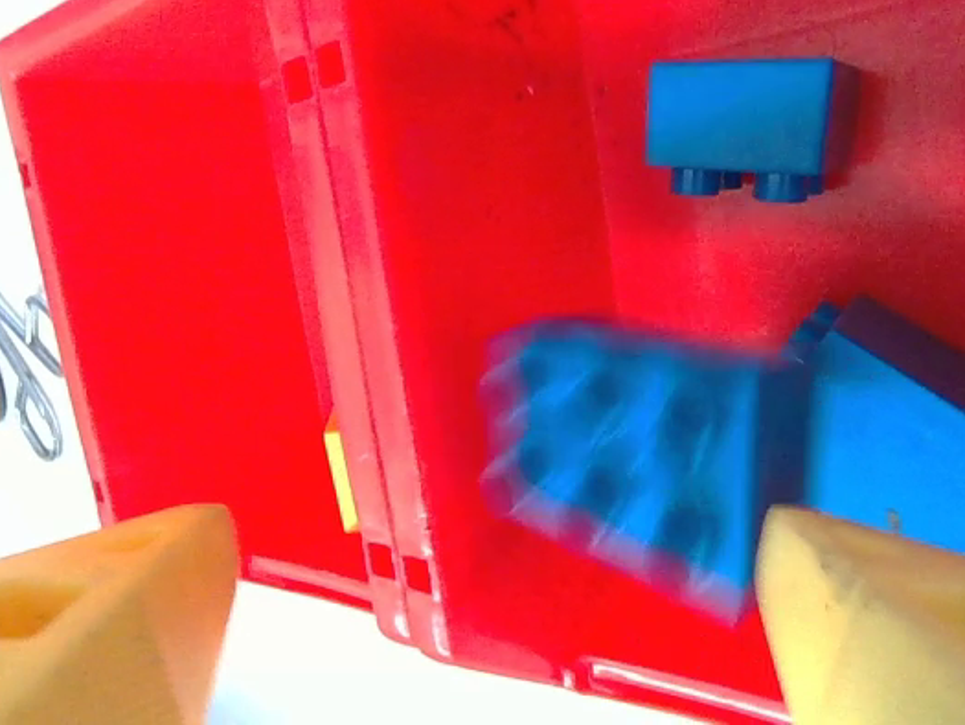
Looking at the image, the larger blue block seen at (929,449) is positioned relative to the small blue studded plastic brick seen at (771,118) in this vertical direction: down.
From the jaws, the larger blue block seen at (929,449) is off to the right as seen in the photo.
To reach the larger blue block seen at (929,449), the small blue studded plastic brick seen at (771,118) would have to move horizontally in the image, toward the right.
